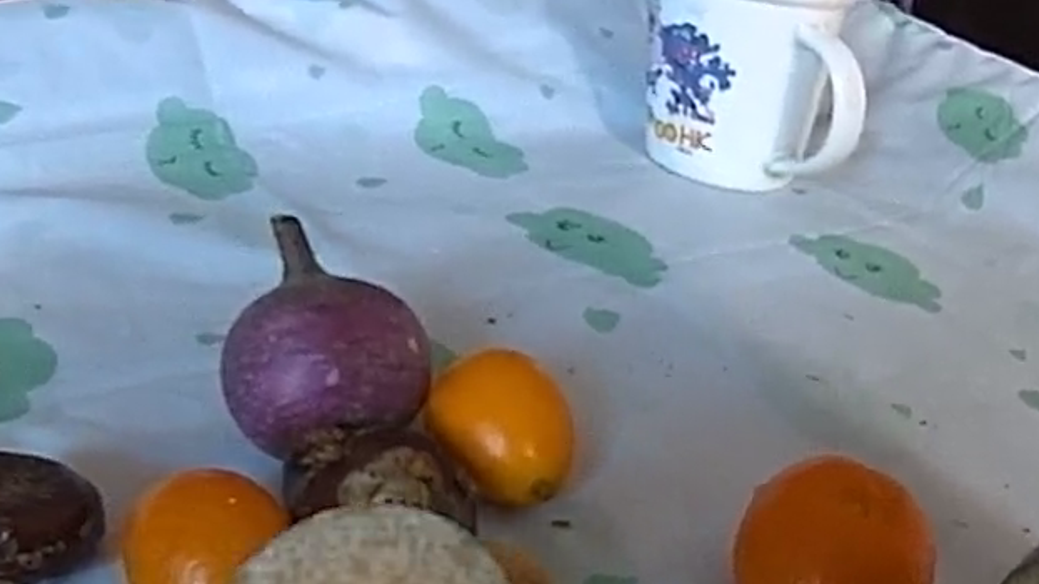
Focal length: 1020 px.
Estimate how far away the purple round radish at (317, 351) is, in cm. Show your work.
Real size: about 4.7 cm
Edges: (250, 440), (369, 283)
Size in the image = sqrt((369 - 250)^2 + (440 - 283)^2) = 197 px
Distance from the camera = focal length * real size / size in the image = 1020 * 4.7 / 197 = 24.3 cm
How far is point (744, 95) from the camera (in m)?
0.41
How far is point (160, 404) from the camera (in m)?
0.28
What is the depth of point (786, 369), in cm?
30.5
